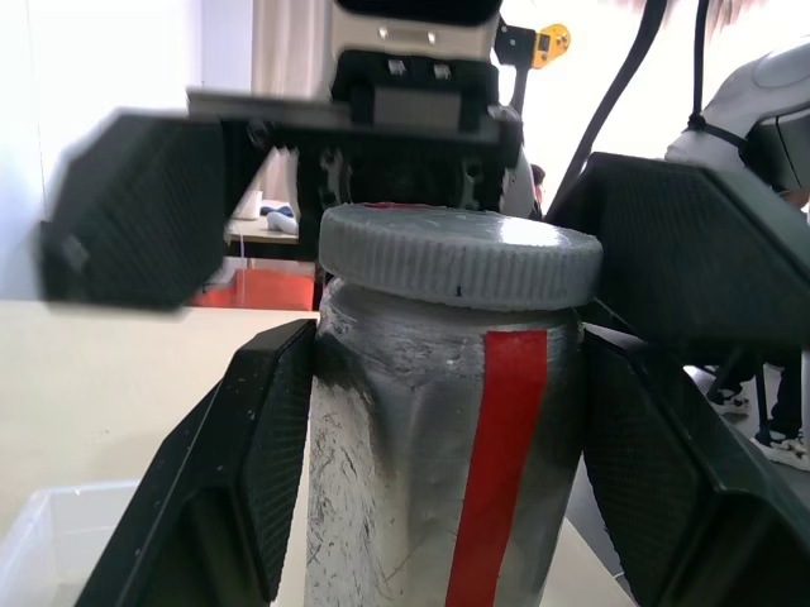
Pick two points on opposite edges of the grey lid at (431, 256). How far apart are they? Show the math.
Physical size: about 4.5 cm
Edges: (320, 246), (599, 271)
Size in pixels = sqrt((599 - 320)^2 + (271 - 246)^2) = 280 px
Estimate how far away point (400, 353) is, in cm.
7.4
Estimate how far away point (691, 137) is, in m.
0.310
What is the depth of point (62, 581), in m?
0.213
